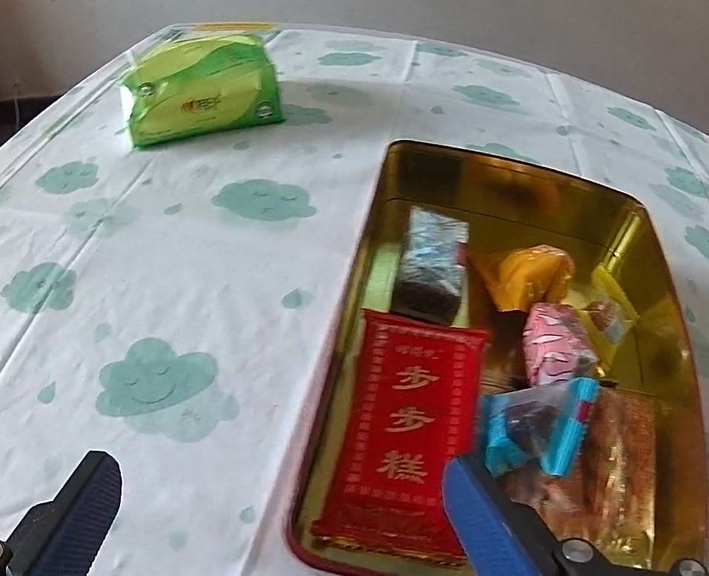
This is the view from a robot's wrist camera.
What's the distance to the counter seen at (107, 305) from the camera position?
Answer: Looks like 24.6cm.
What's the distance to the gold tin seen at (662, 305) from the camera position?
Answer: Looks like 21.7cm.
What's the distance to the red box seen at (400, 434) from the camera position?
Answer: Looks like 17.4cm.
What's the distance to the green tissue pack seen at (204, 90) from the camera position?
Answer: Looks like 33.6cm.
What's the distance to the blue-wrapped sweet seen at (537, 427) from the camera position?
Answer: Looks like 15.8cm.
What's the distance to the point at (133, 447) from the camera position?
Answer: Looks like 19.1cm.
